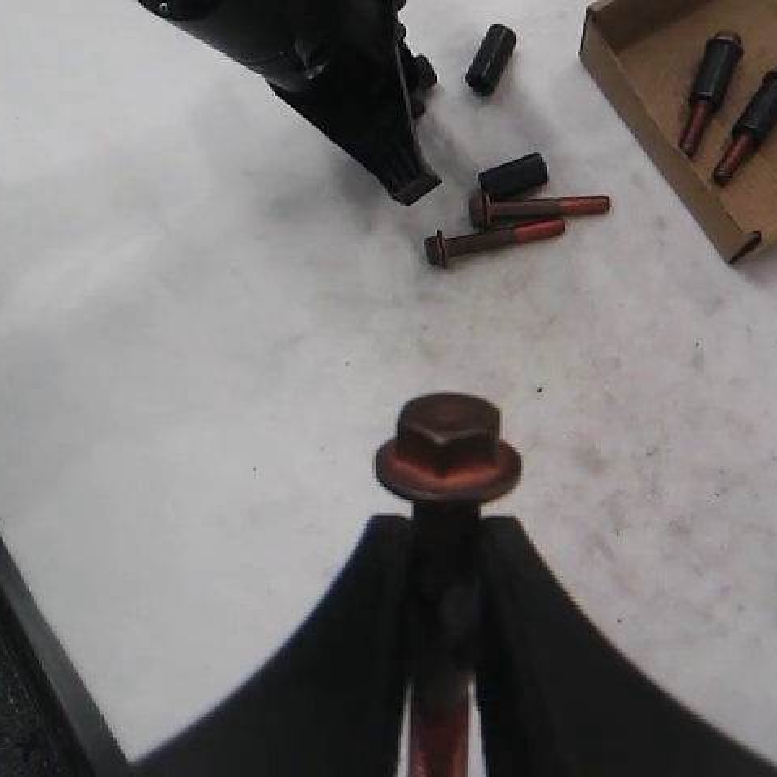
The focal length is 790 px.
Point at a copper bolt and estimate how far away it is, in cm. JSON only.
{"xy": [488, 214], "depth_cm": 40.7}
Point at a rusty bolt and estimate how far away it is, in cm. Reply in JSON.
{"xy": [449, 454], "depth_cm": 10.0}
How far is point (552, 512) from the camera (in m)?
0.381
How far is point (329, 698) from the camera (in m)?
0.071
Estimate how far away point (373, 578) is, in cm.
9.4
